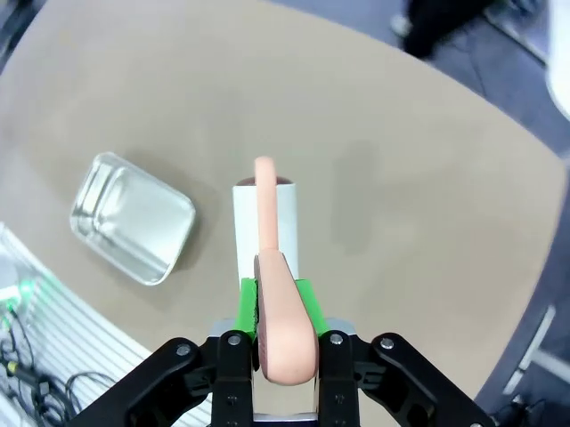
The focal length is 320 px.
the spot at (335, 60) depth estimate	0.441 metres
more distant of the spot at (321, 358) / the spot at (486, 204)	the spot at (486, 204)
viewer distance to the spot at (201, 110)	0.451 metres
